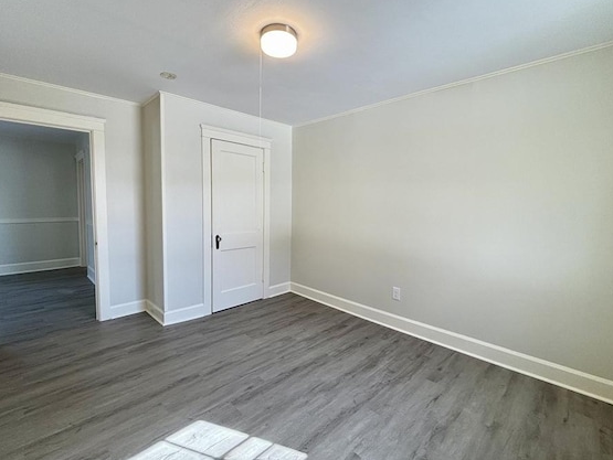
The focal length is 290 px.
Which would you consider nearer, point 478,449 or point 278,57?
point 478,449

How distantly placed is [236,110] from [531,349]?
3850 mm

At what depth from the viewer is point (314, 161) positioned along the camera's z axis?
13.1 feet

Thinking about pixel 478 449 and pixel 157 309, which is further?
pixel 157 309

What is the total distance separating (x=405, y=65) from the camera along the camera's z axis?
2.31 meters

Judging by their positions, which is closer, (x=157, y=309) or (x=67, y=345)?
(x=67, y=345)

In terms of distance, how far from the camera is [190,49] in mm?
2124

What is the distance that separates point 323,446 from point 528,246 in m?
2.12

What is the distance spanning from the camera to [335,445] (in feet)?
5.55

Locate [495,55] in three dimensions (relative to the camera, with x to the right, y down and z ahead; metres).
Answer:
(1.42, -1.31, 2.13)

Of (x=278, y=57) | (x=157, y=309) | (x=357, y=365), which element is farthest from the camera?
(x=157, y=309)

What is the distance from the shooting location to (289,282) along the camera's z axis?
450 cm

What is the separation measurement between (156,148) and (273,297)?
8.02 feet

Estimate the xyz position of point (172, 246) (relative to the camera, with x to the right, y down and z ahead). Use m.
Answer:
(-1.48, 0.18, 3.25)

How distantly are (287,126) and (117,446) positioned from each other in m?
3.83

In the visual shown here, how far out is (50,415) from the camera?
6.21 ft

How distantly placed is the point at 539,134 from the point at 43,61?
13.1ft

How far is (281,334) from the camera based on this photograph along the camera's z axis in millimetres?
3063

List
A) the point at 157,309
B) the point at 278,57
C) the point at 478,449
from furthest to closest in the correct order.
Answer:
1. the point at 157,309
2. the point at 278,57
3. the point at 478,449

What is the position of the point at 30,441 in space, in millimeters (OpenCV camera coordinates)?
(-1564, 1200, 1689)

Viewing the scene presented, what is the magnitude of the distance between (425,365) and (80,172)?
661 cm

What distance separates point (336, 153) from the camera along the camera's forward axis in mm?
3713

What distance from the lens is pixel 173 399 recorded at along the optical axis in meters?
2.06
